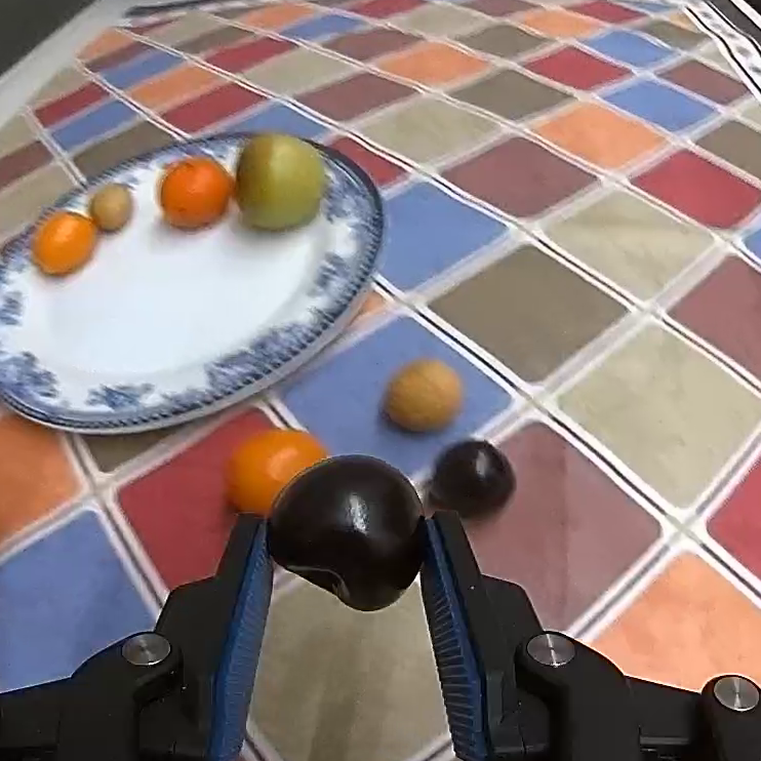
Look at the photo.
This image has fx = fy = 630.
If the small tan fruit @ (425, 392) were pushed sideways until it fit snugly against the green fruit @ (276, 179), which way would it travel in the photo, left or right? Left.
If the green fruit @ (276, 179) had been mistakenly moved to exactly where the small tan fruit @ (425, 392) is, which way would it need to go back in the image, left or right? Left.
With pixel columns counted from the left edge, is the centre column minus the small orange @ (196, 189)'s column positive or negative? Positive.
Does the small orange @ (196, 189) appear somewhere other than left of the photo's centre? No.
